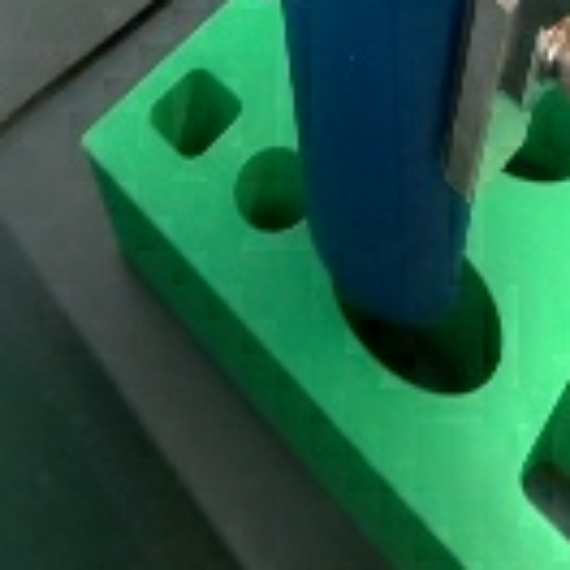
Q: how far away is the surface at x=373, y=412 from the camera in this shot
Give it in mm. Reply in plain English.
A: It's about 187 mm away.
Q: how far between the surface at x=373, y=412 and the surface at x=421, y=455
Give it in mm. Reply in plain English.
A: About 15 mm apart.
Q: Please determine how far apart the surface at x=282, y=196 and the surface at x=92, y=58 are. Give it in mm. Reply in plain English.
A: Estimated: 136 mm.
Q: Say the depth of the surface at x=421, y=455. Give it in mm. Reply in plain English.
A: Its depth is about 180 mm.
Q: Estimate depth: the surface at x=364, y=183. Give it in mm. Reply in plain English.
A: Roughly 150 mm.
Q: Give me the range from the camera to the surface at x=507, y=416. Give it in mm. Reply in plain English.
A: It's 182 mm away.
